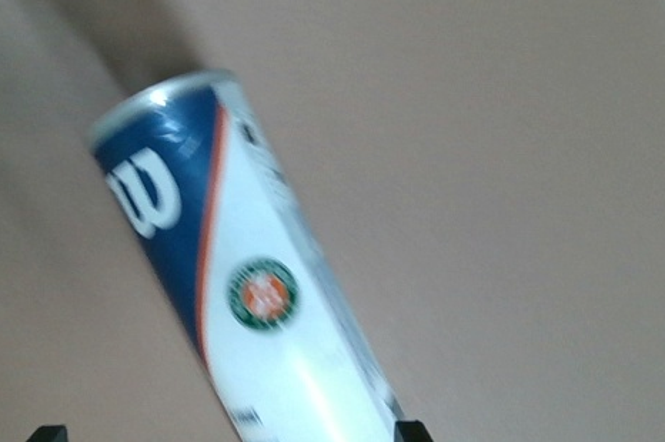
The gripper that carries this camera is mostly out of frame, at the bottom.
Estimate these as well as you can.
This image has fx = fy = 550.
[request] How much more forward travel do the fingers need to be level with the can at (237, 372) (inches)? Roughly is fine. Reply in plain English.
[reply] About 2 in, forward only.
